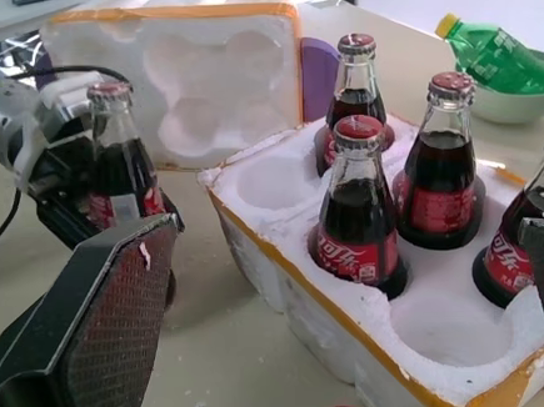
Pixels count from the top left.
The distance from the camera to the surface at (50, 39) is 47 centimeters.
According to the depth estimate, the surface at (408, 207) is 33 centimeters from the camera.
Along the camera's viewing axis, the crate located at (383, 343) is 25 centimeters out.
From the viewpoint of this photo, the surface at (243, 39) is 47 centimeters away.
